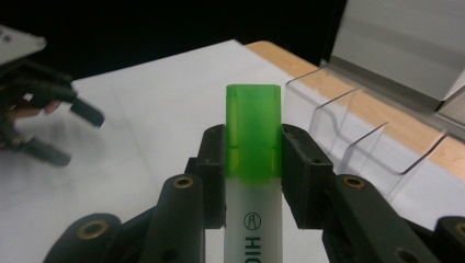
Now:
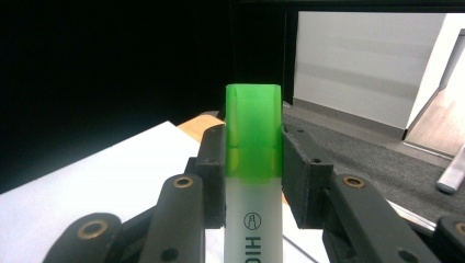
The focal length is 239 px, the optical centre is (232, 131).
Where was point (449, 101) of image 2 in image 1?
out of view
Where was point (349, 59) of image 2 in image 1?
[402, 19]
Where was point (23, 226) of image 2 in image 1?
[133, 96]
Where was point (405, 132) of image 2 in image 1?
[441, 103]
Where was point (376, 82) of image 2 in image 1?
[425, 47]
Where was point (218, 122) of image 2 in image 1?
[277, 49]
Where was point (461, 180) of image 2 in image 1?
out of view
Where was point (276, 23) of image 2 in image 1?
out of view
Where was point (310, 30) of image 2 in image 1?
out of view
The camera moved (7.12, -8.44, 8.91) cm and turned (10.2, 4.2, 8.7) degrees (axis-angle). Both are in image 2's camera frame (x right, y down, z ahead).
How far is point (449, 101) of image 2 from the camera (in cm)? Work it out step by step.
Same point in image 1: out of view, so can't triangulate
Estimated depth ≈ 173.1 cm
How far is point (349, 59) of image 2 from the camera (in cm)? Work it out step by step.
Same point in image 1: (402, 19)
Lens distortion: small
Corrected for the turn = (402, 19) rotated by (-10.2, -4.2, -8.7) degrees = (353, 51)
Parallax in y = 51 − 59 = -8 px, too small to triangulate
Estimated depth ≈ 143.1 cm
